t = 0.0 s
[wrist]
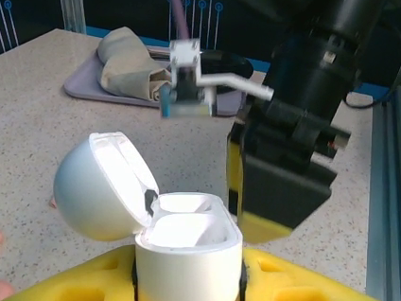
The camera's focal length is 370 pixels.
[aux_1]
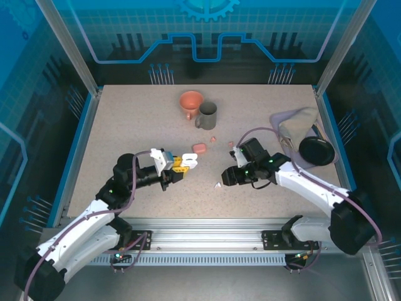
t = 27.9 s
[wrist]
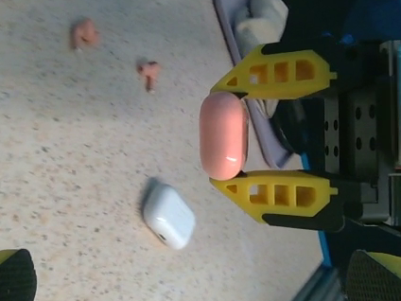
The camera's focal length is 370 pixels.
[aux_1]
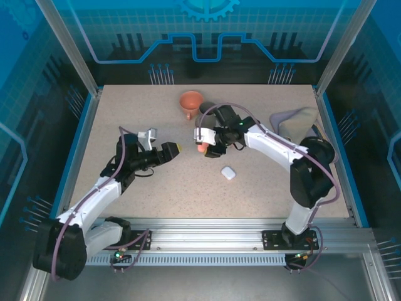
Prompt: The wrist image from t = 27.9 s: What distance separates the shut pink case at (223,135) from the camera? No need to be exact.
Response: About 0.17 m.

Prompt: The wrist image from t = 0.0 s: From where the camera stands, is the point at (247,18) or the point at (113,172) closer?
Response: The point at (113,172) is the nearer one.

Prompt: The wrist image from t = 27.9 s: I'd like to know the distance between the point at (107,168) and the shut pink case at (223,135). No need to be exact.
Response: About 0.16 m.

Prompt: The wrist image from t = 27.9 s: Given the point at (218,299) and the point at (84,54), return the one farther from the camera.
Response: That's the point at (218,299).

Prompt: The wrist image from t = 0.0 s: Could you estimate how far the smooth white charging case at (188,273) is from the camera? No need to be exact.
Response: It's roughly 0.06 m from the lens.

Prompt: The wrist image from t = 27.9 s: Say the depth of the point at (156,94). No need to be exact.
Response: 0.38 m from the camera.

